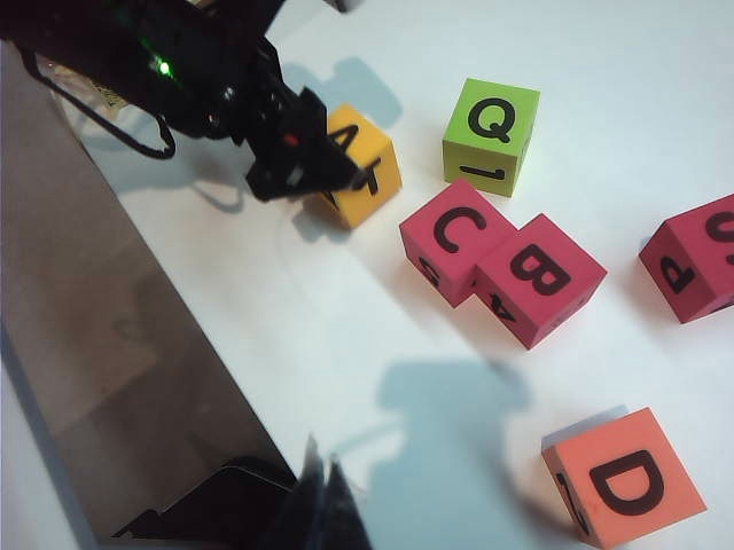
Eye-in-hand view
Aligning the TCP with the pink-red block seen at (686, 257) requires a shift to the right.
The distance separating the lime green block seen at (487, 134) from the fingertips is 0.28m.
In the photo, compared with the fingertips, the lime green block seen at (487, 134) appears higher.
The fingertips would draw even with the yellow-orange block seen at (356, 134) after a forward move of 0.28m.
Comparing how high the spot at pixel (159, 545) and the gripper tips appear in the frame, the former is lower.
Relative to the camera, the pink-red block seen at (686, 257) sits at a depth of 0.29m.
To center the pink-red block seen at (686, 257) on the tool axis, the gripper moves 0.18m to the right and 0.06m down.
